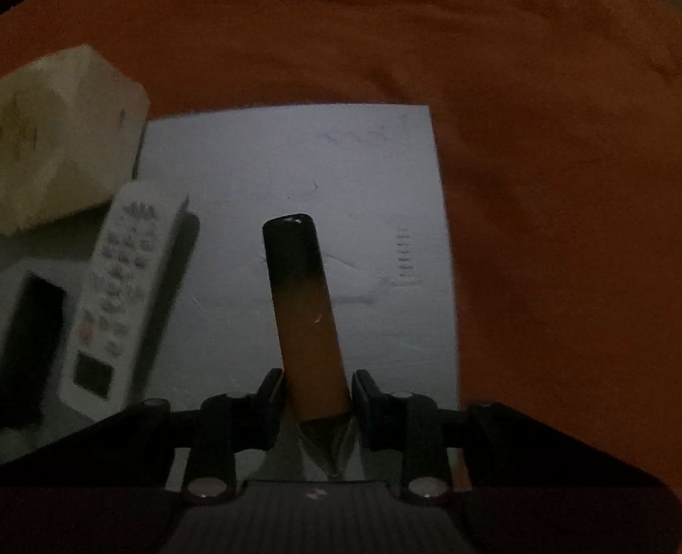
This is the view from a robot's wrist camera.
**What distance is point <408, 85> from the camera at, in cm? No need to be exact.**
around 23 cm

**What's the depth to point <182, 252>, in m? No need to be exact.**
around 0.18 m

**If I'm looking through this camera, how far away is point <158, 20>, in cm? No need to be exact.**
around 28 cm

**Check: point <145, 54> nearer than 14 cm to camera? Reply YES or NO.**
NO

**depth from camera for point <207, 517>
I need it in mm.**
around 49 mm

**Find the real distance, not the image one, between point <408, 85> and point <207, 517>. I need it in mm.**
around 256 mm

